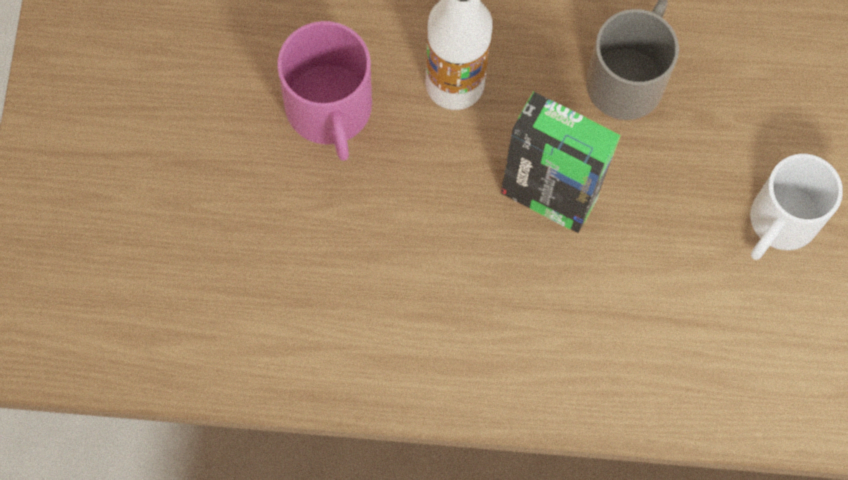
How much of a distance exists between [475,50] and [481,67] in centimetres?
5.5

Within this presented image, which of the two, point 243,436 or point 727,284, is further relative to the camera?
point 243,436

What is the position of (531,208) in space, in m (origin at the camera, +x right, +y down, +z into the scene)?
(0.107, -0.031, 1.586)

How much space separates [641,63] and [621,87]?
98 millimetres

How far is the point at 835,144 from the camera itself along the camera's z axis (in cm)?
161.6

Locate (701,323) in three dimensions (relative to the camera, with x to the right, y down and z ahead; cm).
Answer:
(27.0, 8.1, 155.7)

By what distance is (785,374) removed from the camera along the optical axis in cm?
154.3

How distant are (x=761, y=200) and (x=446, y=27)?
13.84 inches

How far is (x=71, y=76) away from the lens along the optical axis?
1.625 metres

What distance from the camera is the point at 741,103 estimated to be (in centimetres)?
162.8

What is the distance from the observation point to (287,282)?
5.126 ft

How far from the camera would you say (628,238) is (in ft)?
5.191

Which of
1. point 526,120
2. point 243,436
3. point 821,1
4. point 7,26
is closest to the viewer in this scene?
point 526,120

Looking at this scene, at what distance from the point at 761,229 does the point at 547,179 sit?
0.765 ft

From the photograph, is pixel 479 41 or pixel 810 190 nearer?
pixel 479 41

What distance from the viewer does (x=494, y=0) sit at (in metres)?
1.659

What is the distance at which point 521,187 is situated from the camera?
5.078ft

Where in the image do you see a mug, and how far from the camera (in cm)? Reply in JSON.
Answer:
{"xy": [800, 198], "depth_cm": 159.4}
